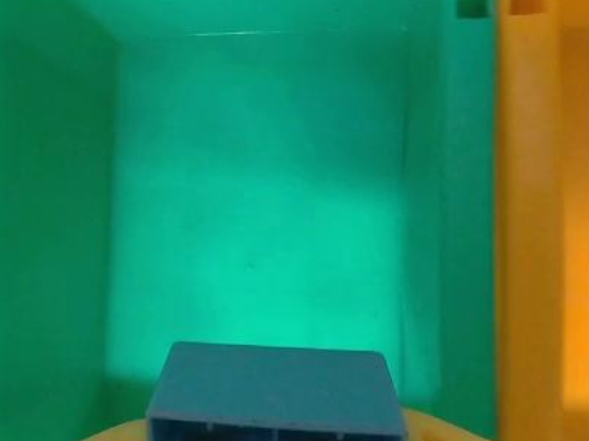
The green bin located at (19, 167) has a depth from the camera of 14 cm.
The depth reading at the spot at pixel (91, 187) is 18 cm.
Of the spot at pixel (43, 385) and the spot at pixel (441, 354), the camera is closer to the spot at pixel (441, 354).
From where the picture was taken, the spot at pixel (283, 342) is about 19 cm away.
